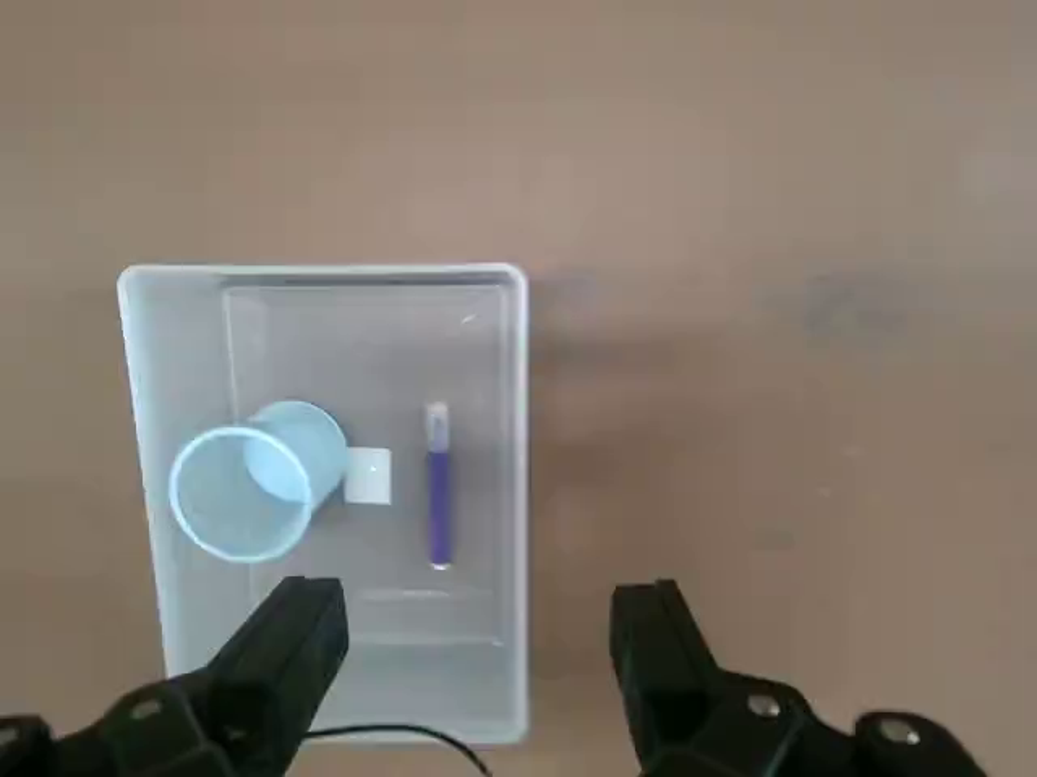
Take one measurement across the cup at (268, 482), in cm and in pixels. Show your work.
Physical size ≈ 12.1 cm
Opposite edges: (176, 521), (345, 451)
Size in the image = sqrt((345 - 176)^2 + (521 - 451)^2) = 183 px
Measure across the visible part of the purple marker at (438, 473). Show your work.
Physical size ≈ 13.5 cm
Opposite edges: (437, 402), (440, 568)
Size in the image = sqrt((440 - 437)^2 + (568 - 402)^2) = 166 px
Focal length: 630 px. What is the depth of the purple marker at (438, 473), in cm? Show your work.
Distance from the camera = focal length * physical size / size in the image = 630 * 13.5 / 166 = 51.2 cm
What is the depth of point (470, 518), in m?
0.499
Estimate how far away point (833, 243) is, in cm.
45.9
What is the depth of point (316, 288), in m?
0.463
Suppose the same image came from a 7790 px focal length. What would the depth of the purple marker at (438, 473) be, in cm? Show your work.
Distance from the camera = focal length * physical size / size in the image = 7790 * 13.5 / 166 = 633.5 cm
